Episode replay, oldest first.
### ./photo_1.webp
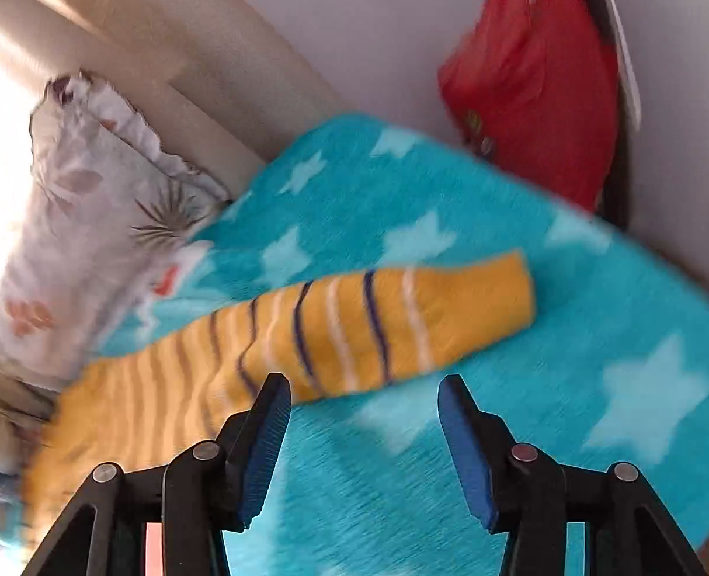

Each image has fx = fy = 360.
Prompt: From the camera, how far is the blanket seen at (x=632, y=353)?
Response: 12.9 cm.

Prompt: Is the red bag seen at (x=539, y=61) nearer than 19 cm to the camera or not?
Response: Nope.

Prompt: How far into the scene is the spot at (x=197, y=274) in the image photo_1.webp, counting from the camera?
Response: 34.5 cm.

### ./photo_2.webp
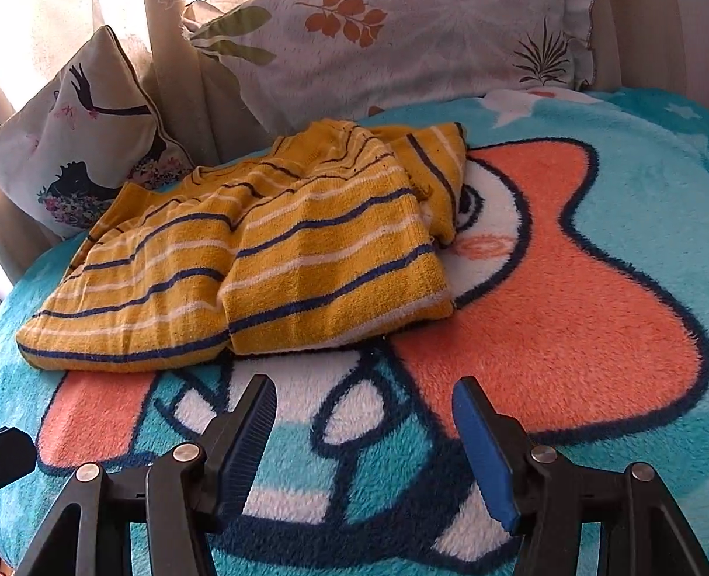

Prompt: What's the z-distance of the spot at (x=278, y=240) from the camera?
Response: 18.2 cm.

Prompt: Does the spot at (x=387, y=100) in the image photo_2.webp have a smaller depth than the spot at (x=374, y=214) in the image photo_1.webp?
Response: Nope.

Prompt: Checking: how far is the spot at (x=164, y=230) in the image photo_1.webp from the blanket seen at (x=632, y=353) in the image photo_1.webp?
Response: 45.1 cm.

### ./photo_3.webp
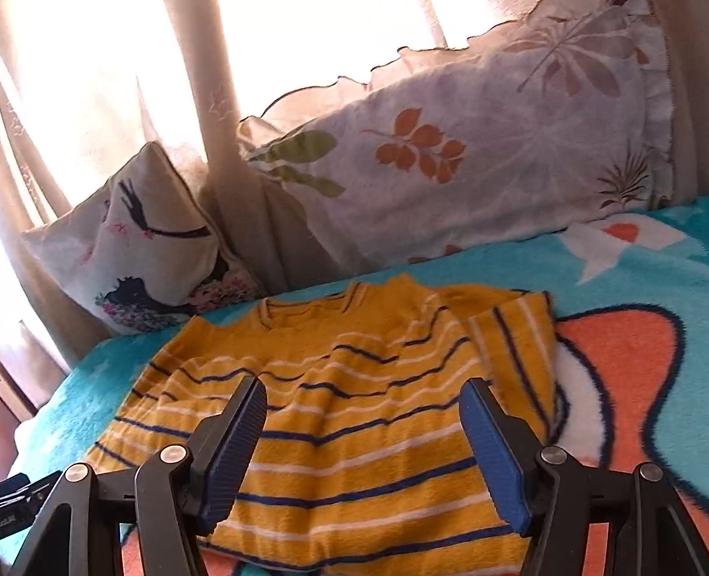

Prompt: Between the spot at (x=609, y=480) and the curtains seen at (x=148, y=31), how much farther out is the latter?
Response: 26.1 cm.

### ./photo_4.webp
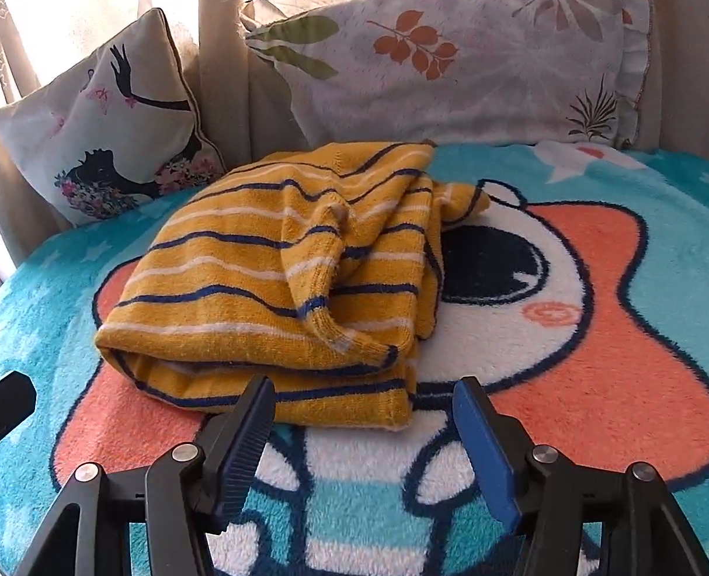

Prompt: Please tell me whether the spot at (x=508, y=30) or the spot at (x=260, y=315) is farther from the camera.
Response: The spot at (x=508, y=30).

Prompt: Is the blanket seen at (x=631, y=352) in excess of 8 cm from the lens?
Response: Yep.

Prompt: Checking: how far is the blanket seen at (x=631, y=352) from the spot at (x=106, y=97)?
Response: 53.9 cm.

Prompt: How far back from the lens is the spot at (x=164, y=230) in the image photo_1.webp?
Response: 38.5 cm.

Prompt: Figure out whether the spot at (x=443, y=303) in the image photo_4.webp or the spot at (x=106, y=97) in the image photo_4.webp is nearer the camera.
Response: The spot at (x=443, y=303) in the image photo_4.webp.

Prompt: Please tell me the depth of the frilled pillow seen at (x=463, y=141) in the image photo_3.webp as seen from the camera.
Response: 30.2 cm.

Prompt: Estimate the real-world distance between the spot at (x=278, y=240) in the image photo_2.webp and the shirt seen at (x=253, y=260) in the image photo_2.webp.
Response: 1.6 cm.

